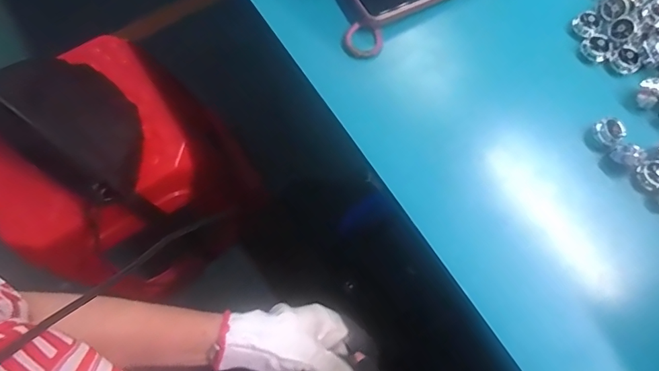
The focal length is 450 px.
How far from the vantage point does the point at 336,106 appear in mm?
837

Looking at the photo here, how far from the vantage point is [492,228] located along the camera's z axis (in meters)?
0.839

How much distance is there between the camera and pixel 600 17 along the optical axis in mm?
385

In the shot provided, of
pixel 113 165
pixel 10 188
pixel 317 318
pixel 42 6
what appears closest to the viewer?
pixel 317 318

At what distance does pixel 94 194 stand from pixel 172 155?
110 millimetres

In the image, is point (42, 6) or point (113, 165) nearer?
point (113, 165)

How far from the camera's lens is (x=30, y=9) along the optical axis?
1.721 m

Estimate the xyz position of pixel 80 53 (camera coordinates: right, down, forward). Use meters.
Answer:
(-0.403, -0.216, 0.761)

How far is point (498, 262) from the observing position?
2.738 feet

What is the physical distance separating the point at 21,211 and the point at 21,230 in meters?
0.030

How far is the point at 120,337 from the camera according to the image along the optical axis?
421mm

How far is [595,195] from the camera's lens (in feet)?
2.370

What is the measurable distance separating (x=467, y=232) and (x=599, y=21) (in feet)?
1.760

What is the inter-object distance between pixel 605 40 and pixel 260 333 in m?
0.418

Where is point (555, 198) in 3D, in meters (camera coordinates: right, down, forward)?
(0.402, 0.024, 0.764)

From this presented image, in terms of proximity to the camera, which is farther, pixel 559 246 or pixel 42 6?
pixel 42 6

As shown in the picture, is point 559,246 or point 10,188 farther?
point 559,246

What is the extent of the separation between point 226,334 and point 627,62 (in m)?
0.441

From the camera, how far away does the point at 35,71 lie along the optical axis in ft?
2.229

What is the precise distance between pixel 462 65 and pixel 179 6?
0.944 m

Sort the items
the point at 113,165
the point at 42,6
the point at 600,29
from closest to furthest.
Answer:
the point at 600,29, the point at 113,165, the point at 42,6

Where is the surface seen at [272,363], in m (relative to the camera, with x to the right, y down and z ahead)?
(-0.052, 0.167, 0.437)

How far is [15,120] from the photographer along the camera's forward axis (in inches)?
25.64
